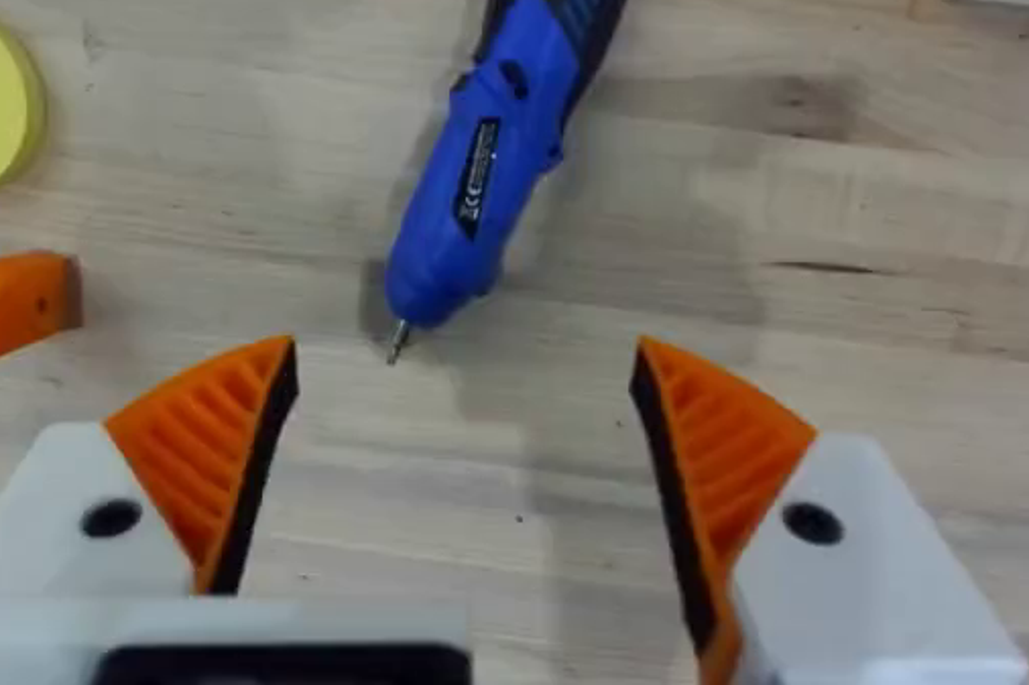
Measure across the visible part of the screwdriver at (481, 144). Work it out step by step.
Real size: about 5.1 cm
Endpoints: (441, 129), (549, 171)
Size in pixels = sqrt((549 - 441)^2 + (171 - 129)^2) = 116 px
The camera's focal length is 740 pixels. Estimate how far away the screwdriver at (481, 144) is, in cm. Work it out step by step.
Depth = focal length * real size / size in pixels = 740 * 5.1 / 116 = 32.5 cm
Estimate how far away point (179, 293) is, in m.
0.37
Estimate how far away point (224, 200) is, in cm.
36.3
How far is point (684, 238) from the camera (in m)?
0.36
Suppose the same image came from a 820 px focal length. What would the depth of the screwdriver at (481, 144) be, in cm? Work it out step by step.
Depth = focal length * real size / size in pixels = 820 * 5.1 / 116 = 36.1 cm
